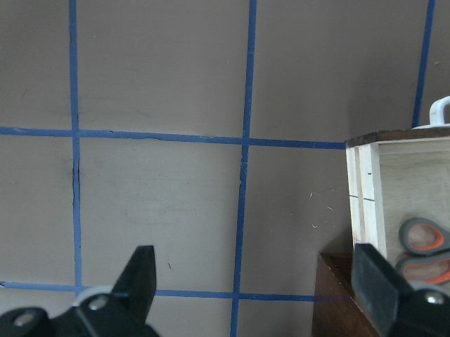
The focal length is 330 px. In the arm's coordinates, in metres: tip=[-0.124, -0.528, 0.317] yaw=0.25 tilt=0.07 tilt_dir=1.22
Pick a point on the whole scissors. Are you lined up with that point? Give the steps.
Whole scissors: pixel (422, 236)
Spot straight below the gripper: (235, 162)
Offset right in the picture ≈ 0.206 m
Offset up in the picture ≈ -0.073 m
Picture right, in the arm's axes = (cos(yaw), sin(yaw)) = (cos(0.25), sin(0.25)) = (0.969, 0.247)
Picture up, in the arm's axes = (-sin(yaw), cos(yaw)) = (-0.247, 0.969)
Move = offset right × picture right + offset up × picture up = 0.206 × (0.969, 0.247) + (-0.073) × (-0.247, 0.969) = (0.218, -0.020) m
Goal = tip + move = (-0.124, -0.528) + (0.218, -0.020) = (0.094, -0.548) m
Length of the move = √(0.218² + (-0.020)²) = 0.219 m
Lined up (within 0.02 m)? 0.219 ≥ 0.02, so no
